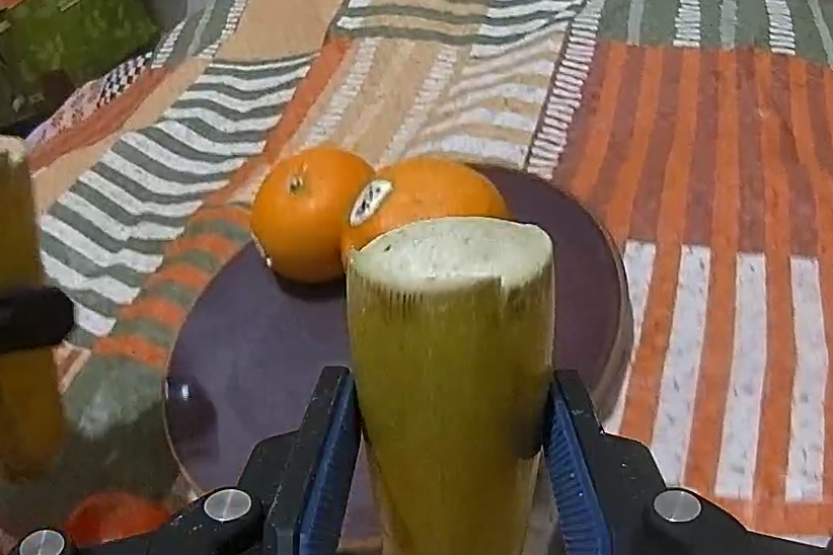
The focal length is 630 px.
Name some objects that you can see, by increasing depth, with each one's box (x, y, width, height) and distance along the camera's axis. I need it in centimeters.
orange fruit: [64, 491, 108, 55]; 17.5 cm
orange fruit: [340, 157, 170, 104]; 23.2 cm
dark round plate: [165, 166, 467, 386]; 26.1 cm
orange fruit: [251, 147, 122, 136]; 26.6 cm

